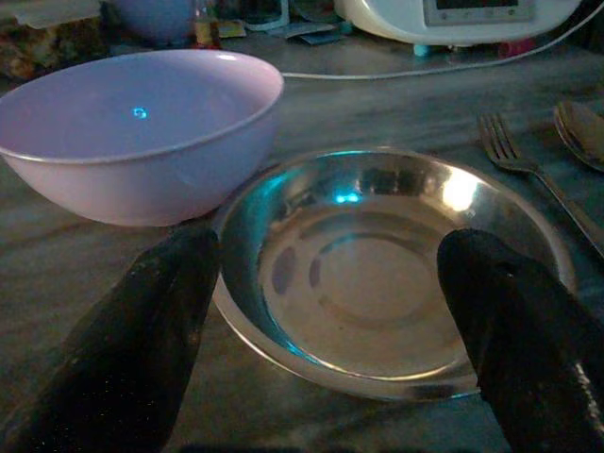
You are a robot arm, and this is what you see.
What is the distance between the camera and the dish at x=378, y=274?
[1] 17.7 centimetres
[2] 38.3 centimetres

1

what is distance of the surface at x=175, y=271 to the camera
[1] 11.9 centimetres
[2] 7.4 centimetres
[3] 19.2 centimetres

2

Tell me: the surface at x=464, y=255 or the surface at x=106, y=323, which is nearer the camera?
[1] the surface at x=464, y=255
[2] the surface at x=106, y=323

2

